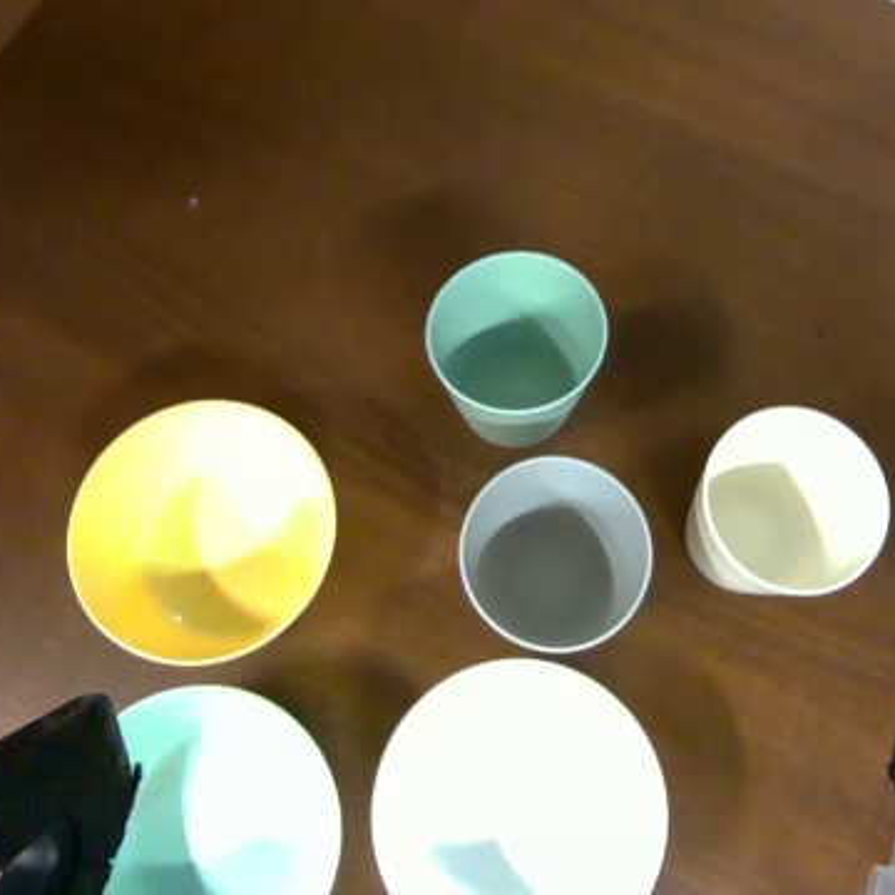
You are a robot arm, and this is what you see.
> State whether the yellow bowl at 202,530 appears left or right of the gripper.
left
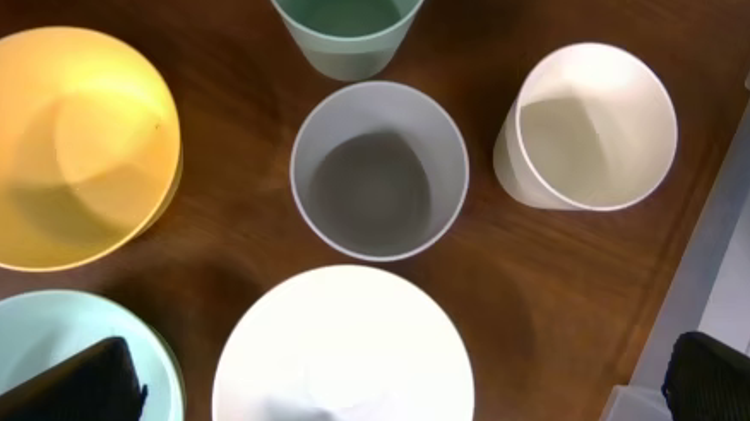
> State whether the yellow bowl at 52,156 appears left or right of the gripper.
left
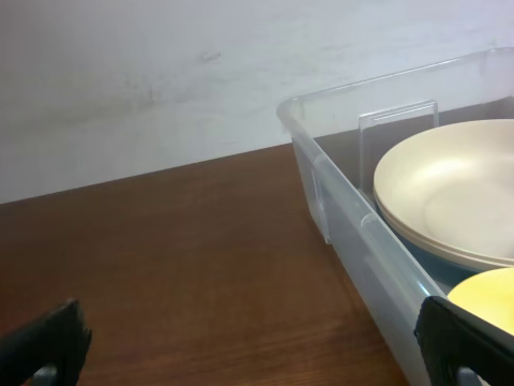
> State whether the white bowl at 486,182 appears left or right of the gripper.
right
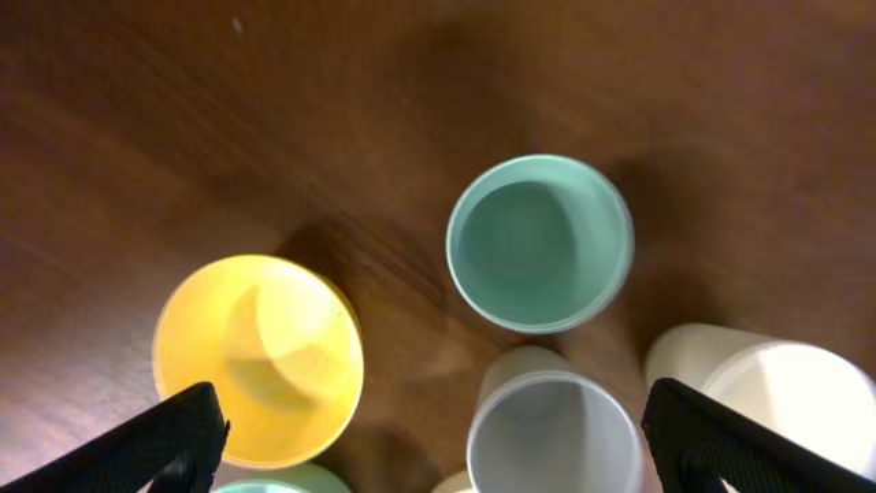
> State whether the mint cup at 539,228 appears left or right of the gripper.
right
